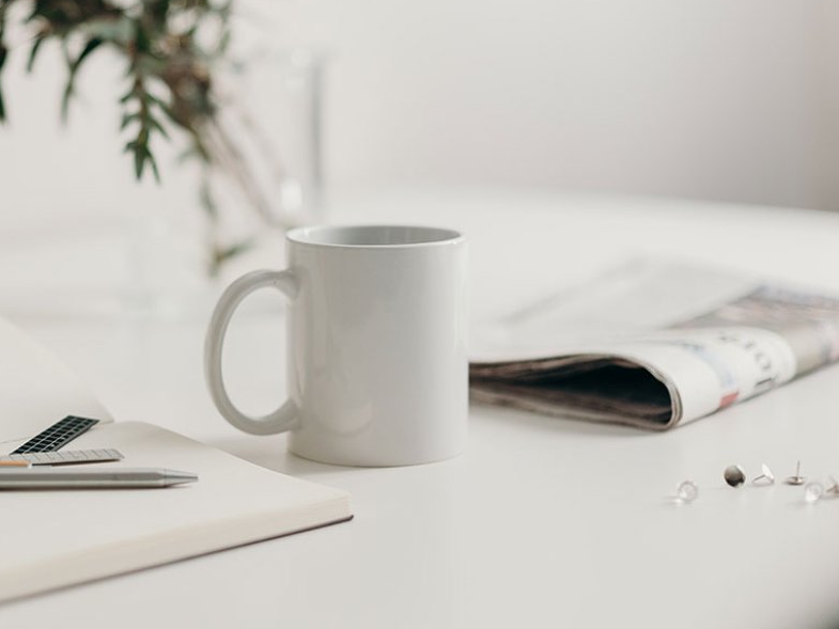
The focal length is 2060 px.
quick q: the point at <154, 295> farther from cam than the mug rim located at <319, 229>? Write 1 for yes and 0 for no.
1
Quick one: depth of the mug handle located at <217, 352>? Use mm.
Around 921 millimeters.
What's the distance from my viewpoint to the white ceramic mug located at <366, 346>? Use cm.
Around 90.3 centimeters.
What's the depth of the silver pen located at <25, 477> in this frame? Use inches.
Around 33.1 inches.
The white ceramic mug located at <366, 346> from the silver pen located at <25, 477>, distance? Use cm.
Around 16.5 centimeters.
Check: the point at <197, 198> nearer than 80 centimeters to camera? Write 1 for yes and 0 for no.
0
